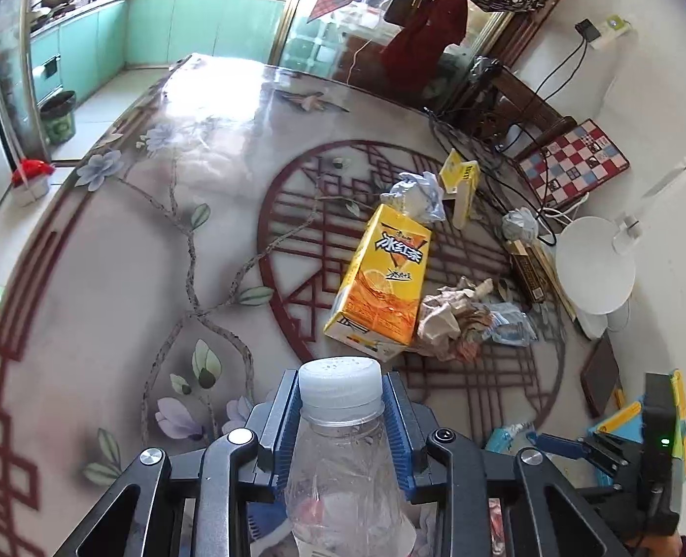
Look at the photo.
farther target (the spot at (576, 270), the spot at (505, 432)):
the spot at (576, 270)
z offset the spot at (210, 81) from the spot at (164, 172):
5.1 inches
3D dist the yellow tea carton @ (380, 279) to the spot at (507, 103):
36.4 inches
